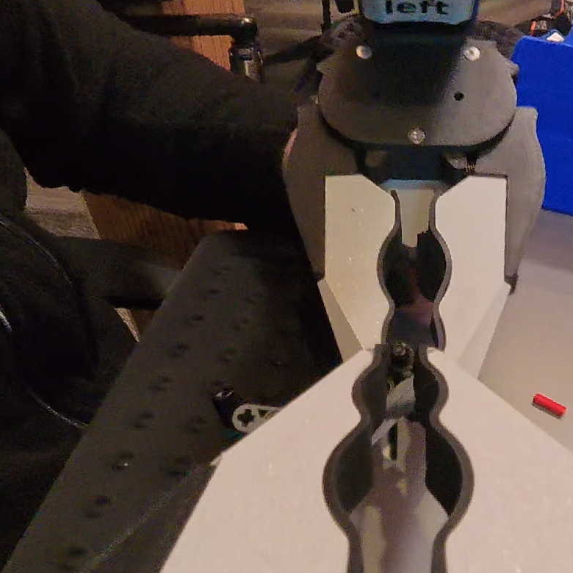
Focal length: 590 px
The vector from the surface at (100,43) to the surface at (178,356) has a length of 22 centimeters.
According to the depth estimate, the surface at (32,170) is 44 centimeters from the camera.
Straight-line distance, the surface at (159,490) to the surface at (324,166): 14 centimeters.
